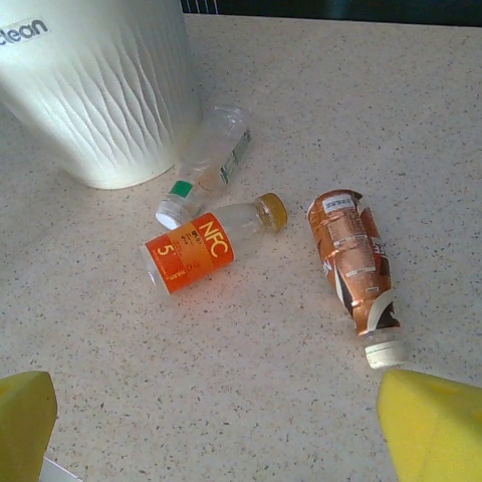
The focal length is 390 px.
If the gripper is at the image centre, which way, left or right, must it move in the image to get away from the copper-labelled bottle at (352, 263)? left
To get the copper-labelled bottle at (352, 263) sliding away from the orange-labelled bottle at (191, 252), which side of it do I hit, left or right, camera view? left
